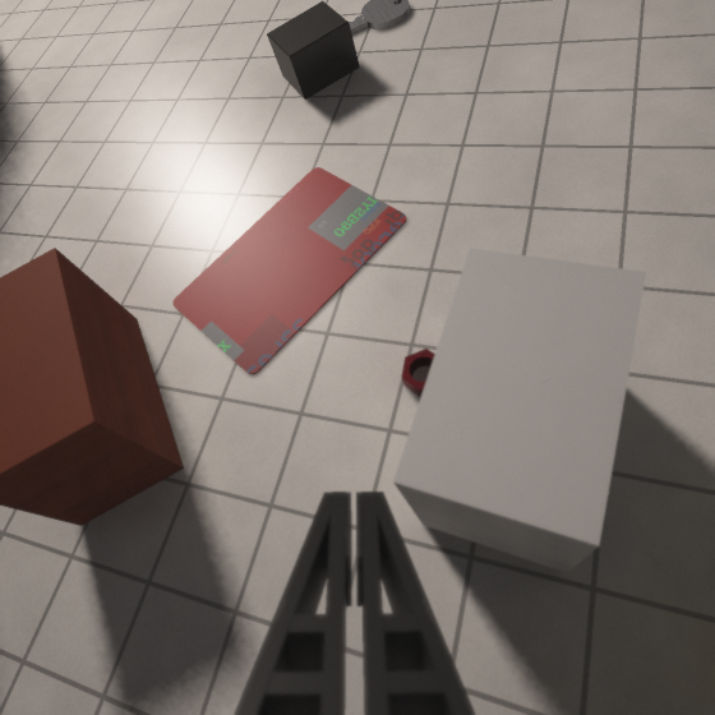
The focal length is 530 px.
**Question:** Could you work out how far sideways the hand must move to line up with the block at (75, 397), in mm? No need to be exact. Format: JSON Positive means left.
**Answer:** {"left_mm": 75}

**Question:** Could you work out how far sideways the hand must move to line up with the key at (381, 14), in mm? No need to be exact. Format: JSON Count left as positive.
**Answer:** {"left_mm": -15}

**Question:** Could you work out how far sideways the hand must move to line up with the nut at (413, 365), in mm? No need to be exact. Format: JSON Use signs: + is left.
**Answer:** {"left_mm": -19}

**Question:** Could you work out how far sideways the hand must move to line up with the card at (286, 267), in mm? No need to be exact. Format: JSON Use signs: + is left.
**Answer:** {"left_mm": 26}

